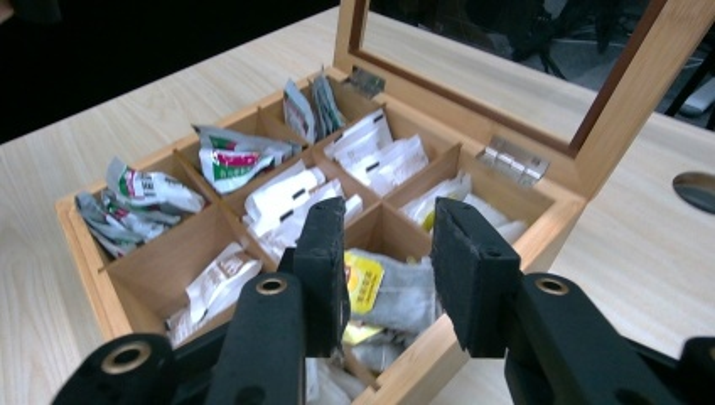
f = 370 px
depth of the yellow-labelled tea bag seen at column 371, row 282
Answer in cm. ~19.0 centimeters
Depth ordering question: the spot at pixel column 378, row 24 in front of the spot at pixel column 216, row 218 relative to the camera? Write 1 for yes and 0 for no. 0
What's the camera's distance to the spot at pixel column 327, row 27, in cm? ~55.5 centimeters
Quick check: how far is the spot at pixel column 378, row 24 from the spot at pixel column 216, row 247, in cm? ~20.9 centimeters
